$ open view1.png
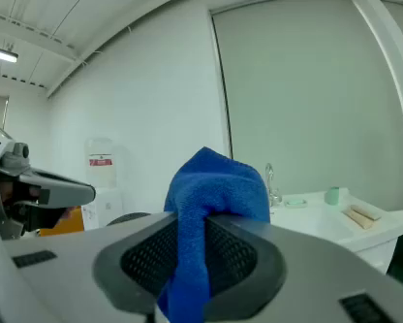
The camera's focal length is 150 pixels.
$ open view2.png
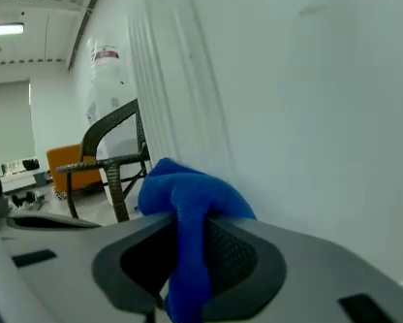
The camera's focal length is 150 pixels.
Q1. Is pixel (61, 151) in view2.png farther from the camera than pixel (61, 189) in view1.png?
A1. Yep

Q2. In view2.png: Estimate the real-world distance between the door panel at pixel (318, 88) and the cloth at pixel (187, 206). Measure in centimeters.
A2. Roughly 11.3 cm

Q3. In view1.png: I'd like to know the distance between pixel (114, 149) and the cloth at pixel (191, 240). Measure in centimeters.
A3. Roughly 151.3 cm

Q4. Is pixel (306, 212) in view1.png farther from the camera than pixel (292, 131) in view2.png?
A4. Yep

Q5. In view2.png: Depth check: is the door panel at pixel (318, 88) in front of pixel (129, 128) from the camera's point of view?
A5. Yep

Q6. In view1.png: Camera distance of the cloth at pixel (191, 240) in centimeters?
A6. Roughly 10.3 cm

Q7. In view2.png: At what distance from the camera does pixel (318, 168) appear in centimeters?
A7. Roughly 8.3 cm

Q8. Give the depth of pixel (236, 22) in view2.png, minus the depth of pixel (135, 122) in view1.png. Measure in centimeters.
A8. -118.4 cm

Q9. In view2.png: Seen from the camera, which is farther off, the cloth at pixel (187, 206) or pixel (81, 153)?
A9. Pixel (81, 153)

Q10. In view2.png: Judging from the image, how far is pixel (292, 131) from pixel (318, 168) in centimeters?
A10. Roughly 3.0 cm

